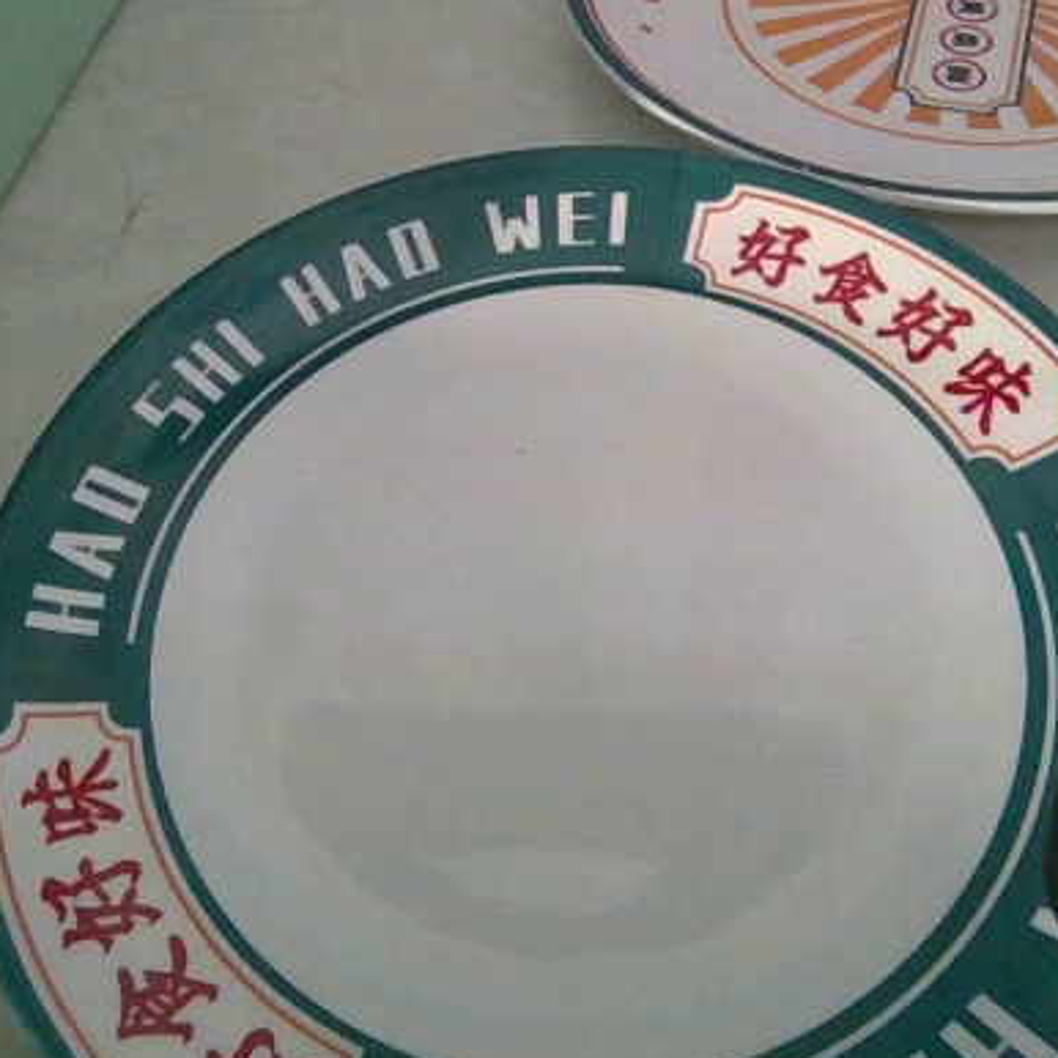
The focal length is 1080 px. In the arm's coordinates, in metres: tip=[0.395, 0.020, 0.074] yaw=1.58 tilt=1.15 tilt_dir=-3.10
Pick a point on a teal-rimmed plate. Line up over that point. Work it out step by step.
Teal-rimmed plate: at (598, 634)
Spot straight below the gripper: (558, 985)
Gap right in the image ~ 0.008 m
Gap up in the image ~ 0.050 m
Image right, in the arm's axes = (cos(yaw), sin(yaw)) = (cos(1.58), sin(1.58)) = (-0.009, 1.000)
Image up, in the arm's axes = (-sin(yaw), cos(yaw)) = (-1.000, -0.009)
Move = gap right * image right + gap up * image up = 0.008 * (-0.009, 1.000) + 0.050 * (-1.000, -0.009) = (-0.050, 0.008) m
Target = tip + move = (0.395, 0.020) + (-0.050, 0.008) = (0.345, 0.028) m
Length of the move = sqrt((-0.050)**2 + 0.008**2) = 0.051 m
Already lined up (within 0.02 m)? 0.051 >= 0.02, so no
